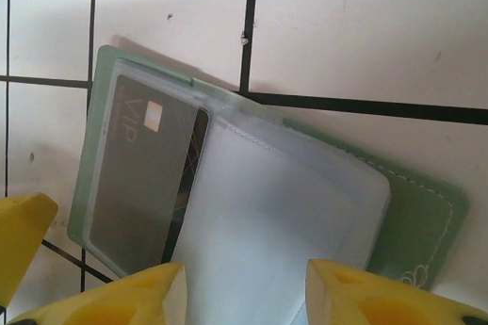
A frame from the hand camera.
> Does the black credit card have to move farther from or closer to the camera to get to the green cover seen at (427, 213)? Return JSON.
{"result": "closer"}
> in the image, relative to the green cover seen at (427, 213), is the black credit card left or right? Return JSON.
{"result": "left"}
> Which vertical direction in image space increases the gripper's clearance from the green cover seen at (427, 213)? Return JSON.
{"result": "down"}
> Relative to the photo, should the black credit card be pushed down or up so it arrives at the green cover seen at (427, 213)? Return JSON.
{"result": "down"}
